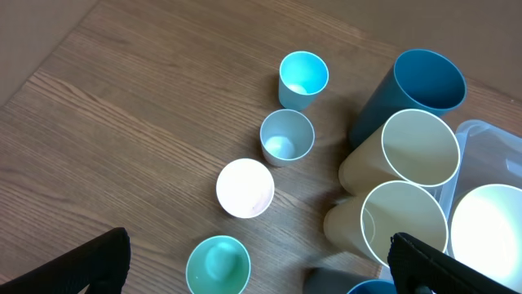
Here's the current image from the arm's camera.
Query: The grey-blue cup at (287, 134): nearer than 0.17m to the end effector's fingertips? Answer in JSON.
Result: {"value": false}
